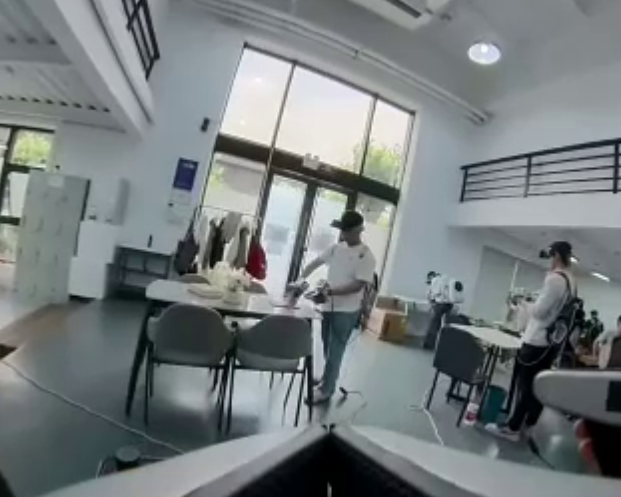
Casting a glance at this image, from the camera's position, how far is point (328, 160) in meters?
5.30

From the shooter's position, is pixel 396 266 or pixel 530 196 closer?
pixel 530 196

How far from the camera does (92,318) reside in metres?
3.01

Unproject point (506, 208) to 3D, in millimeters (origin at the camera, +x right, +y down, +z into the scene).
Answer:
(3317, -734, 4593)

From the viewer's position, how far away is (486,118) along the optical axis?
5.45 metres

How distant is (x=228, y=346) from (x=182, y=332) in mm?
290

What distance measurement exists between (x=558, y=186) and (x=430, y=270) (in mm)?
2701

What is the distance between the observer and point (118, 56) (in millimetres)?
2410

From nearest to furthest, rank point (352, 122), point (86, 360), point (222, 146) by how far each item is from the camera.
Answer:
1. point (86, 360)
2. point (222, 146)
3. point (352, 122)

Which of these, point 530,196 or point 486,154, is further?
point 486,154

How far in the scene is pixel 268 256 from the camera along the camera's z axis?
5.00 meters

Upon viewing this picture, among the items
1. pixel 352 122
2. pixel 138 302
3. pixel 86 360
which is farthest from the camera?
pixel 352 122

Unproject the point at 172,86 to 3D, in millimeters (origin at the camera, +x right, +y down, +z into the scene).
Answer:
(-2134, -2536, 4253)

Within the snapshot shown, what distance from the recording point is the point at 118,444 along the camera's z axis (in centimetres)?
122.9

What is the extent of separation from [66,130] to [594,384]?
18.379 feet

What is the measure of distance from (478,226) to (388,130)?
8.326ft

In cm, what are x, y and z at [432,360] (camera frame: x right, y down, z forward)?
(173.0, 157.7, 391.1)

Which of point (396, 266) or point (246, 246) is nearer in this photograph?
point (246, 246)

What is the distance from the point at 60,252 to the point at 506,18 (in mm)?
7667

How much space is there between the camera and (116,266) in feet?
12.79

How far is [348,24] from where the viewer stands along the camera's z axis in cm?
470.3

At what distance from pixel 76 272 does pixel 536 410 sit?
5.46 metres

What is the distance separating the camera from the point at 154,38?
12.188 feet
